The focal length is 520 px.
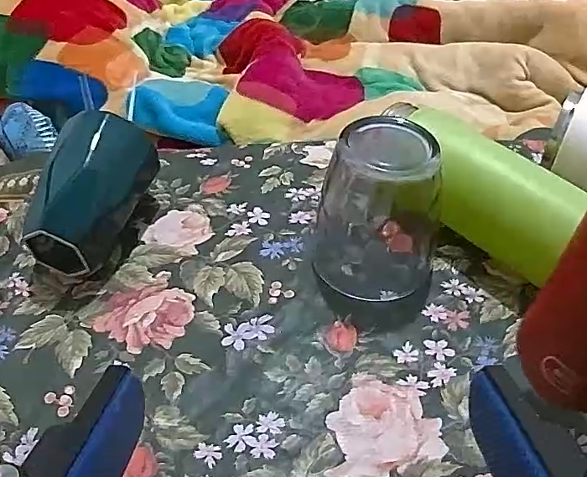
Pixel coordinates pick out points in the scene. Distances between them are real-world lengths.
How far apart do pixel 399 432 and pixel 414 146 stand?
14.6 centimetres

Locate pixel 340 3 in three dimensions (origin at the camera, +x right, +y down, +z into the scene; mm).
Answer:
(76, -393, 799)

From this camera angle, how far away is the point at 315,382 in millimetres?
256

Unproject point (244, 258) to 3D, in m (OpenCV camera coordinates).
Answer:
(-0.030, 0.012, 0.317)

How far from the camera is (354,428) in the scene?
0.238m

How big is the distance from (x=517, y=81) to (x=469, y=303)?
48.0 cm

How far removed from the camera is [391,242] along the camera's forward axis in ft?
0.872

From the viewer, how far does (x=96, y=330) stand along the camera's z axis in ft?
0.913

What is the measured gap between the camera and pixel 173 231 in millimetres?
336

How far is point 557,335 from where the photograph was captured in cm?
17.6

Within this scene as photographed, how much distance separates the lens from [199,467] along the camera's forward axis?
224mm

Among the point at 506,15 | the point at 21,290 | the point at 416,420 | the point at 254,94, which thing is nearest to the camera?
the point at 416,420

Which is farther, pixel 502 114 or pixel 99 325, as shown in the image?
pixel 502 114

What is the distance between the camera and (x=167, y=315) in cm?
28.8

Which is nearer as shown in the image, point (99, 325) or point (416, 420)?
point (416, 420)

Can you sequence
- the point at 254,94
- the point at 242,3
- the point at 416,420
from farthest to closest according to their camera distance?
the point at 242,3 → the point at 254,94 → the point at 416,420

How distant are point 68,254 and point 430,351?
0.212 metres

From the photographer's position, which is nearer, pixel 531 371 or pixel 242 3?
pixel 531 371

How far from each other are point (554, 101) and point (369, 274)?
50.4 centimetres

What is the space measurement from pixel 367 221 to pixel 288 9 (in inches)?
26.80

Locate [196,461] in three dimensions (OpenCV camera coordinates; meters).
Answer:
(-0.046, 0.105, 0.226)

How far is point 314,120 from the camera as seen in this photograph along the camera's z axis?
57.9cm

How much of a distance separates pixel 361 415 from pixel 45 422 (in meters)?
0.164
